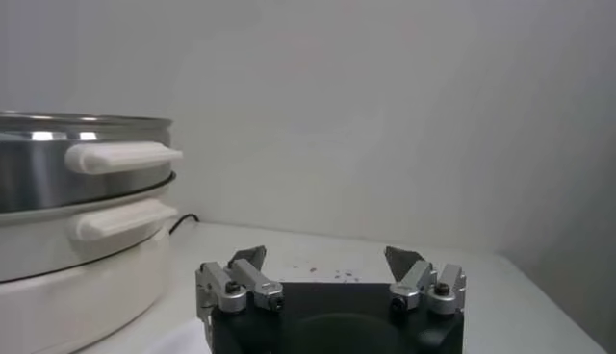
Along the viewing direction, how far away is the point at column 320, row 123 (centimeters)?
60.6
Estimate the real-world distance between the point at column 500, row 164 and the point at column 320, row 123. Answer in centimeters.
32.9
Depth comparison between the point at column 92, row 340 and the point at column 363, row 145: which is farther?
point at column 363, row 145
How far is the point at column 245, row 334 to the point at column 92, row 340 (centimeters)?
27.9
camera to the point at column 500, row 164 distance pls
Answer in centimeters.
55.9
